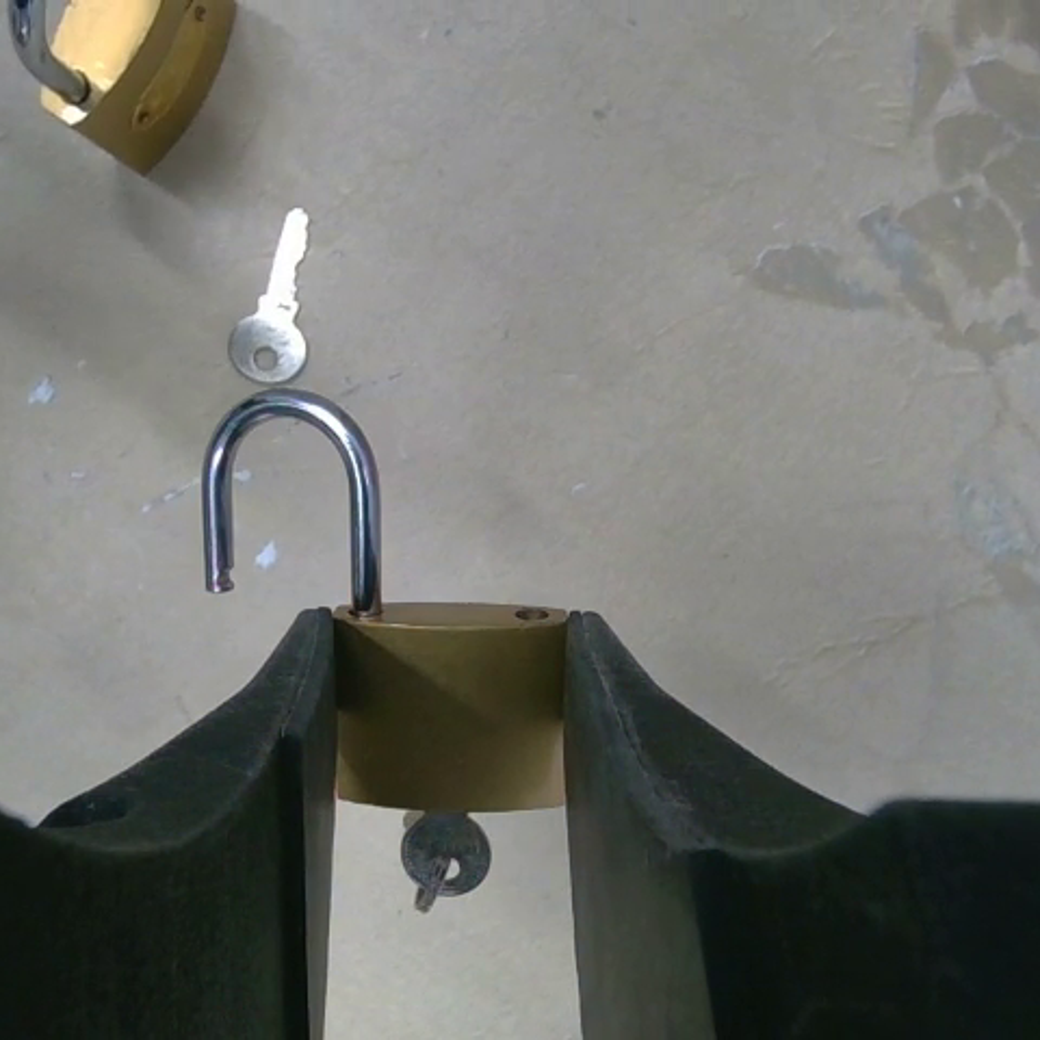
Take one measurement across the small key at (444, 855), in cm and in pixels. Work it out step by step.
Real size ≈ 1.5 cm
Edges: (404, 867), (487, 843)
Apparent size = √((487 − 404)² + (867 − 843)²) = 86 px
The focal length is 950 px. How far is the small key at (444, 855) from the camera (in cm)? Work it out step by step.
Depth = focal length × real size ÷ apparent size = 950 × 1.5 ÷ 86 = 16.6 cm
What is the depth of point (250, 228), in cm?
23.5
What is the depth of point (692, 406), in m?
0.235
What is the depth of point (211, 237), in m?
0.235
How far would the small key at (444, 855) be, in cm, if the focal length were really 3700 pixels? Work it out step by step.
Depth = focal length × real size ÷ apparent size = 3700 × 1.5 ÷ 86 = 64.5 cm
